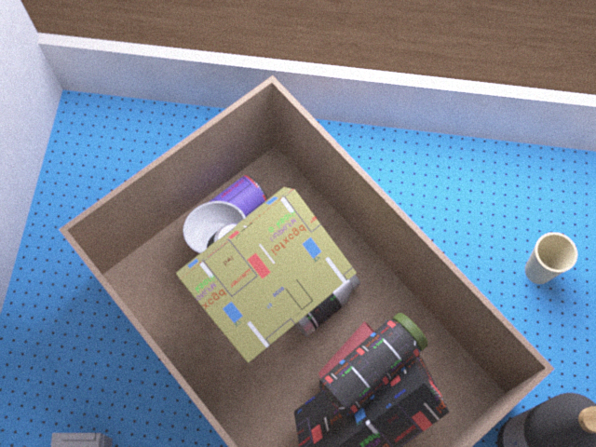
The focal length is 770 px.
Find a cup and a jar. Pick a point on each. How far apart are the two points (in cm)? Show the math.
Cup: at (552, 256), depth ≈ 130.4 cm
Jar: at (373, 364), depth ≈ 105.0 cm
Difference across the image ≈ 35.3 cm
Depth difference = 130.4 − 105.0 = 25.4 cm
Total distance = √(difference across the image² + depth difference²) = √(35.3² + 25.4²) = 43.5 cm
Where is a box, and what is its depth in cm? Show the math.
Pixel: (266, 273)
Edge pixels: (211, 317), (322, 229)
Apparent size = √((322 − 211)² + (317 − 229)²) = 142 px
Real size ≈ 20.2 cm
Depth = focal length × real size / apparent size = 770 × 20.2 / 142 = 109.5 cm
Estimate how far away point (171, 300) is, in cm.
130.5
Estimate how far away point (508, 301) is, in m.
1.309
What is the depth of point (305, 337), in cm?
128.3
